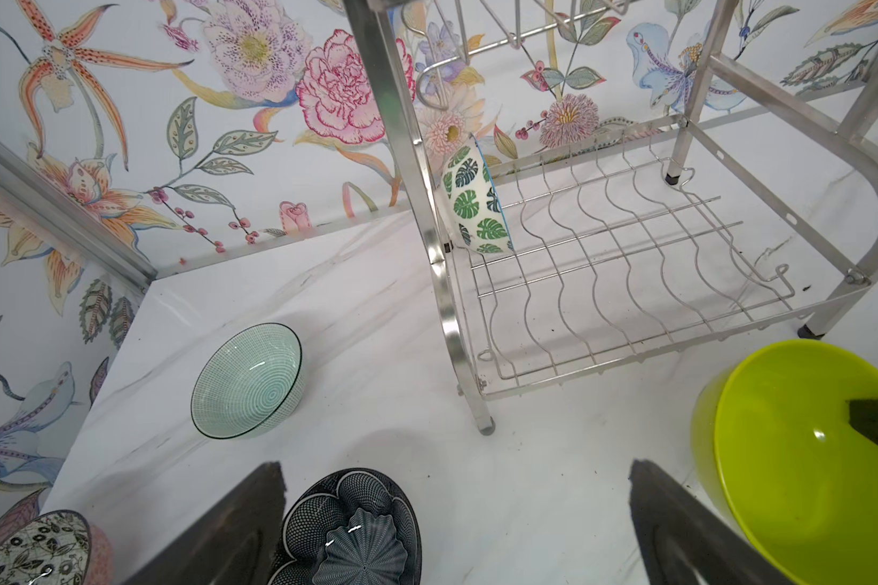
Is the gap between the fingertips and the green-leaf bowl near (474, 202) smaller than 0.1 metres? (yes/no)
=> No.
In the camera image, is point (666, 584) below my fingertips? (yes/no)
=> Yes.
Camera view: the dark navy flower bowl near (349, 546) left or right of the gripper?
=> Easy: left.
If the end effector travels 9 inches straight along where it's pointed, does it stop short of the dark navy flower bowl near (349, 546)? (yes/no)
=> No.
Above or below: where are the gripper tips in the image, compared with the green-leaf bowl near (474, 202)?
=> In the image, the gripper tips are below the green-leaf bowl near (474, 202).
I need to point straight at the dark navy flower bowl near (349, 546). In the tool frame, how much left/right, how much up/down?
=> It's 0.086 metres to the left and 0.223 metres down.
